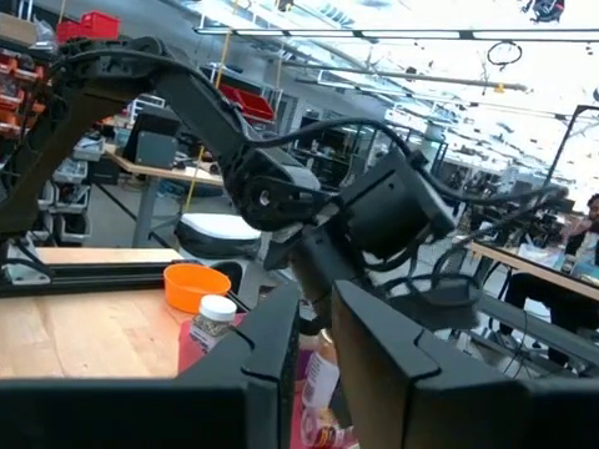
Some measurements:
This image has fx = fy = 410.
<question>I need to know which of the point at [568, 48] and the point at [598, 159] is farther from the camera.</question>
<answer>The point at [568, 48]</answer>
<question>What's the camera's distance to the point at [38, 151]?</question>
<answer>1.5 feet</answer>
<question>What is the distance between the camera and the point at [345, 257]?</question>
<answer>1.1 feet</answer>
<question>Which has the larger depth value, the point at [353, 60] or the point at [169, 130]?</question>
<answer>The point at [353, 60]</answer>
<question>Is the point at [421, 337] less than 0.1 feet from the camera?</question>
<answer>No</answer>
